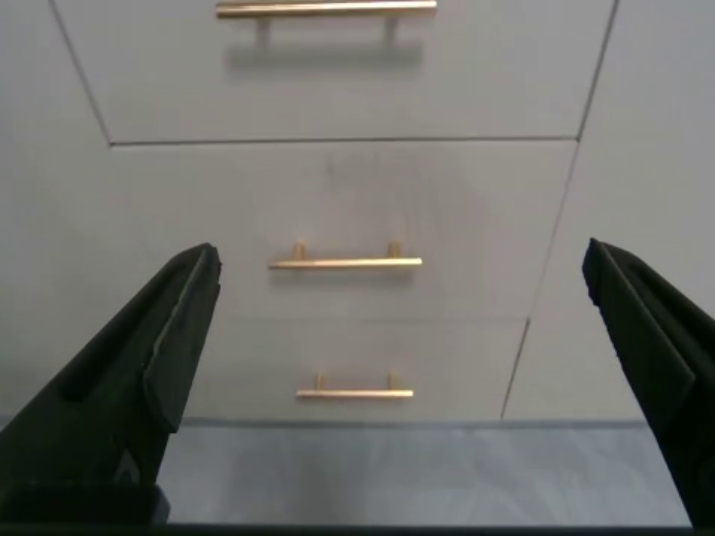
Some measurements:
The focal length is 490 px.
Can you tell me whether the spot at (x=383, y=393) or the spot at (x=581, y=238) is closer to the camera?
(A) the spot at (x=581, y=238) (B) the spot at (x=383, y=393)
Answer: A
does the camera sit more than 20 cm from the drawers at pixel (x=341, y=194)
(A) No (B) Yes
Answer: B
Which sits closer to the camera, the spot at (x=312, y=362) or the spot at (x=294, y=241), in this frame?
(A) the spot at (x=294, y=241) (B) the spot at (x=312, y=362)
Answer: A
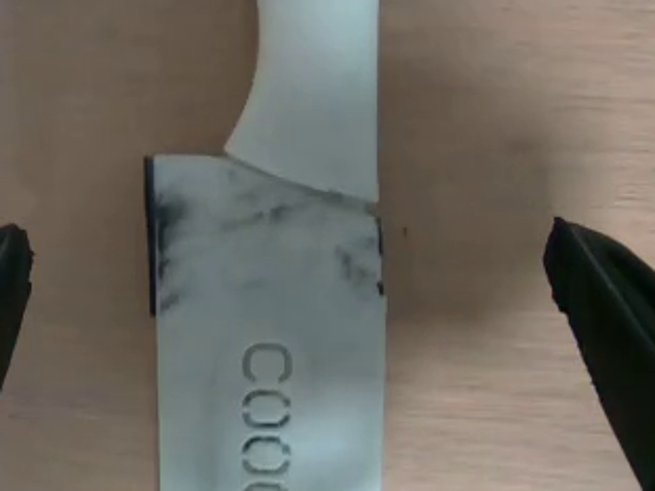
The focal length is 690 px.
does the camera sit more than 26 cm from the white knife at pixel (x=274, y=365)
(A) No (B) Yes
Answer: A
